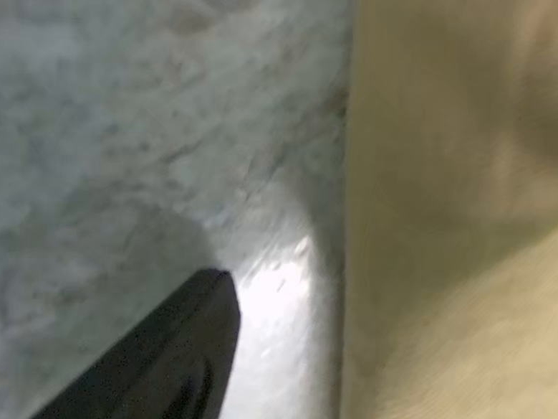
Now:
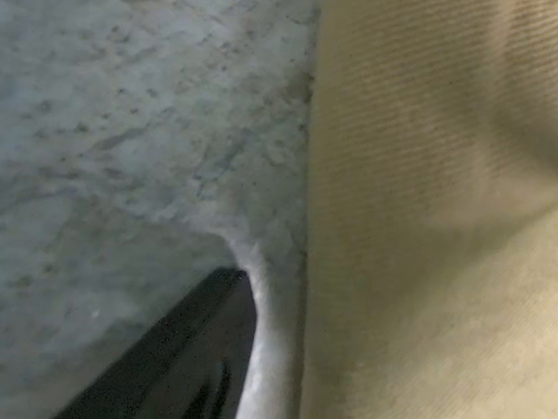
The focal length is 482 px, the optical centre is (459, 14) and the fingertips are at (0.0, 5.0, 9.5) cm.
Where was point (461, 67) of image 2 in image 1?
[482, 91]
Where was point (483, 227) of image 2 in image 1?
[506, 238]
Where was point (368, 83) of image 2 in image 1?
[395, 106]
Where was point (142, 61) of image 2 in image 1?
[193, 86]
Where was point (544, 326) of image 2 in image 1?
out of view
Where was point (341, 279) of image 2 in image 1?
[372, 284]
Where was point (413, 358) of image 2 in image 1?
[440, 358]
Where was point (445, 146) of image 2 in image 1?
[468, 165]
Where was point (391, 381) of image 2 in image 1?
[419, 378]
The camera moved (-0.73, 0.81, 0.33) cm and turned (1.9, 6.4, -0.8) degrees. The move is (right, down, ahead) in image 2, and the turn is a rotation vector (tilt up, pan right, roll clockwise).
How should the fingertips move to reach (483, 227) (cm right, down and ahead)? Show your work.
In image 1: (506, 238)
Lens distortion: small
Without the rotation = (506, 238) rotated by (-1.9, -6.4, 0.8) degrees = (449, 257)
Parallax in x = 449 - 483 = -34 px
Pixels from centre = 449 - 459 = -10 px
Depth = (focal length * move right - pixels from centre * move ahead) / parallax = (482 * (-0.73) - (-10) * 0.33) / (-34) = (-351.86 - (-3.3)) / (-34) = -348.56 / (-34) = 10.3 cm
Right of the camera: about 0.5 cm
Down from the camera: about 4.2 cm
From the fingertips = (right, down, depth) - fingertips = (0.5, 4.2, 10.3) - (0.0, 5.0, 9.5) = (0.5, -0.8, 0.8) cm
Would the fingertips close on that exact spot? maybe
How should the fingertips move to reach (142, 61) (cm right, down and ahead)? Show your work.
In image 1: (193, 86)
Lens distortion: small
Without the rotation = (193, 86) rotated by (-1.9, -6.4, 0.8) degrees = (115, 104)
Parallax in y = 104 - 61 = 43 px
Pixels from centre = 104 - 14 = 90 px
Depth = (focal length * move down - pixels from centre * move ahead) / parallax = (482 * 0.81 - 90 * 0.33) / 43 = (390.42 - 29.7) / 43 = 360.72 / 43 = 8.4 cm
Right of the camera = (x - centre x) * depth / focal length = (142 - 459) * 8.4 / 482 = -5.5 cm
Down from the camera = (y - centre y) * depth / focal length = (61 - 14) * 8.4 / 482 = 0.8 cm
From the fingertips = (right, down, depth) - fingertips = (-5.5, 0.8, 8.4) - (0.0, 5.0, 9.5) = (-5.5, -4.2, -1.1) cm
Would the fingertips close on that exact spot? no
